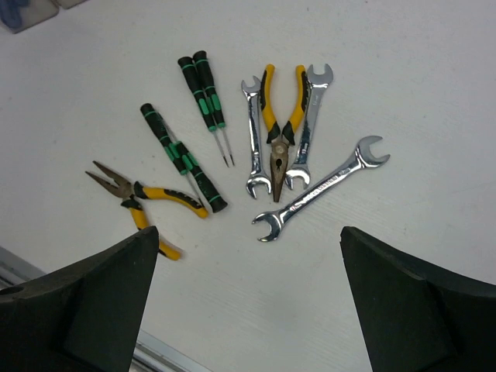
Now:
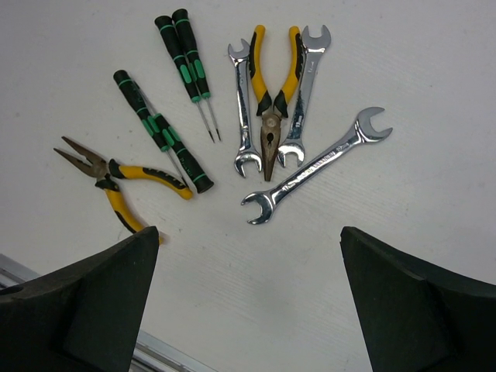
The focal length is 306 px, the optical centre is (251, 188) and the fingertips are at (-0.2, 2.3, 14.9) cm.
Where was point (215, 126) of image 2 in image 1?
[229, 152]
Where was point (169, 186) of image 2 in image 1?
[187, 206]
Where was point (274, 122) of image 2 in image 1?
[282, 149]
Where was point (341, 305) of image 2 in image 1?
[345, 319]
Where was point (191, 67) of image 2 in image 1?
[208, 101]
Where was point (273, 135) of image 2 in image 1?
[282, 160]
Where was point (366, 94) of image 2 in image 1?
[366, 125]
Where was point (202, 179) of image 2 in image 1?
[217, 200]
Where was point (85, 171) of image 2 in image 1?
[112, 192]
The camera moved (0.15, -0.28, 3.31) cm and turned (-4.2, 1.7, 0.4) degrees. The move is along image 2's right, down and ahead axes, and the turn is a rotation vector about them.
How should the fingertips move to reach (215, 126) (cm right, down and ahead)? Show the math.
In image 1: (229, 152)
Lens distortion: small
With the camera's turn undone = (229, 152) rotated by (4.2, -1.7, -0.4) degrees = (219, 129)
Shift in x = 219 - 215 = 4 px, too small to triangulate
Depth: about 32.7 cm
Right of the camera = (x - centre x) * depth / focal length = (215 - 251) * 32.7 / 306 = -3.8 cm
Down from the camera = (y - centre y) * depth / focal length = (126 - 188) * 32.7 / 306 = -6.6 cm
From the fingertips = (right, down, depth) - fingertips = (-3.8, -6.6, 32.7) - (-0.2, 2.3, 14.9) = (-3.6, -8.9, 17.8) cm
If I closed now, would that point be between the fingertips? no
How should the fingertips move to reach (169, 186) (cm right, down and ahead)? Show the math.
In image 1: (187, 206)
Lens distortion: small
With the camera's turn undone = (187, 206) rotated by (4.2, -1.7, -0.4) degrees = (178, 184)
Shift in x = 178 - 169 = 9 px, too small to triangulate
Depth: about 31.5 cm
Right of the camera = (x - centre x) * depth / focal length = (169 - 251) * 31.5 / 306 = -8.4 cm
Down from the camera = (y - centre y) * depth / focal length = (186 - 188) * 31.5 / 306 = -0.2 cm
From the fingertips = (right, down, depth) - fingertips = (-8.4, -0.2, 31.5) - (-0.2, 2.3, 14.9) = (-8.2, -2.5, 16.6) cm
If I closed now, would that point be between the fingertips? no
